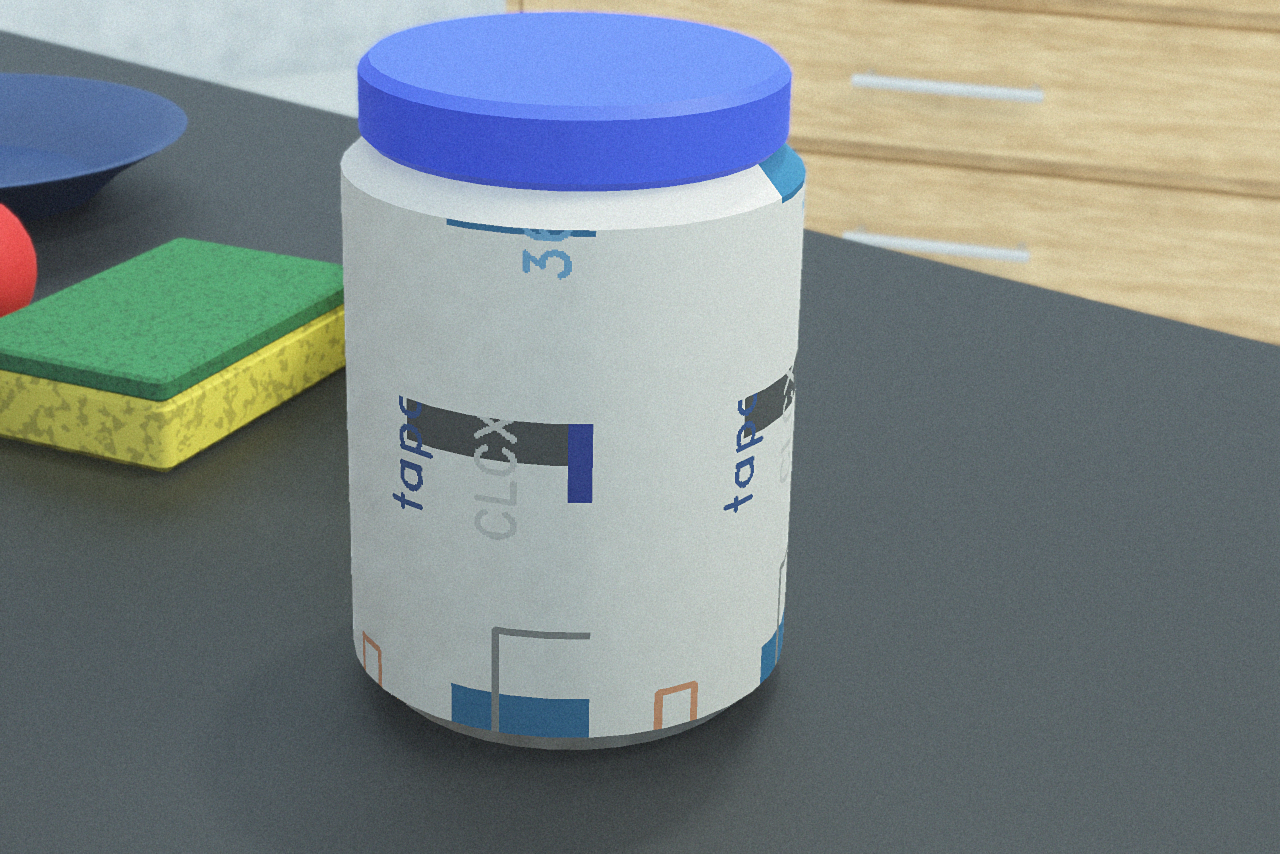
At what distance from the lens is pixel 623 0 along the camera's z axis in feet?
6.747

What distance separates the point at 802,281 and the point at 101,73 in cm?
35.7

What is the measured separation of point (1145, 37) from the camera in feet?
6.348

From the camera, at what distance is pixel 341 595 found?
49.5 centimetres

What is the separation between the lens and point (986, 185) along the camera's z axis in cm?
201.9

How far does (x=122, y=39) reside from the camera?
3892 millimetres

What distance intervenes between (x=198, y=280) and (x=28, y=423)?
6.8cm

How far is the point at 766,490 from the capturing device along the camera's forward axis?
1.421 feet

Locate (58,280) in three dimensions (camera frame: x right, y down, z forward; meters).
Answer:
(-0.171, -0.043, 0.684)

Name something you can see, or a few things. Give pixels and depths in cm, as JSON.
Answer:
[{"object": "sponge", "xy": [169, 351], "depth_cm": 56.1}]

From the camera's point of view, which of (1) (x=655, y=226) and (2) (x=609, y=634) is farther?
(2) (x=609, y=634)

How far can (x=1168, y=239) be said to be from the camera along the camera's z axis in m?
1.989

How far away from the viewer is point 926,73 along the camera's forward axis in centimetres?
200.0

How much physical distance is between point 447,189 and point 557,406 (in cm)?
4.2

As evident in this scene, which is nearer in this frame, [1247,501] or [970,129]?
[1247,501]

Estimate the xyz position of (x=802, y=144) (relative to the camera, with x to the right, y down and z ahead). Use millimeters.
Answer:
(144, -251, 2068)

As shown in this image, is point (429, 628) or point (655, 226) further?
point (429, 628)

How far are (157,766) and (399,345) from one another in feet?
0.298
